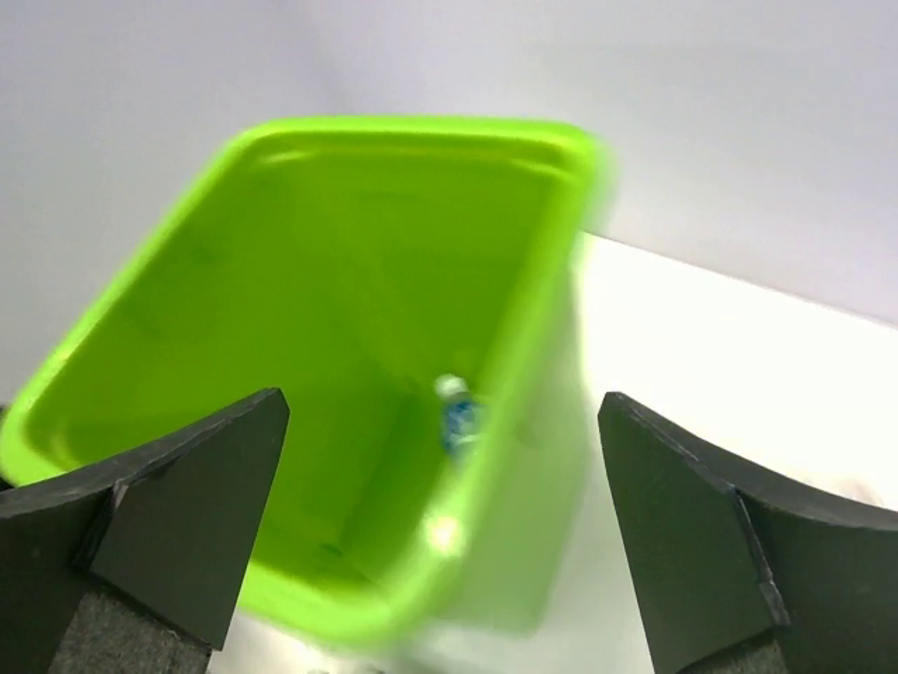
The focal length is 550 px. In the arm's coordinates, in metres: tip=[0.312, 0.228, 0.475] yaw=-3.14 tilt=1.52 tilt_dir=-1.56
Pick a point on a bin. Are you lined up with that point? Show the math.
Bin: at (351, 260)
Where the gripper would land if lowered straight down: (596, 645)
Error right in the image ≈ -0.175 m
Error up in the image ≈ 0.312 m
Image right, in the arm's axes = (cos(yaw), sin(yaw)) = (cos(-3.14), sin(-3.14)) = (-1.000, -0.002)
Image up, in the arm's axes = (-sin(yaw), cos(yaw)) = (0.002, -1.000)
Move = error right * image right + error up * image up = -0.175 * (-1.000, -0.002) + 0.312 * (0.002, -1.000) = (0.176, -0.312) m
Goal = tip + move = (0.312, 0.228) + (0.176, -0.312) = (0.488, -0.084) m
Distance to move = sqrt(0.176^2 + (-0.312)^2) = 0.358 m
Lined up (within 0.02 m)? 0.358 >= 0.02, so no
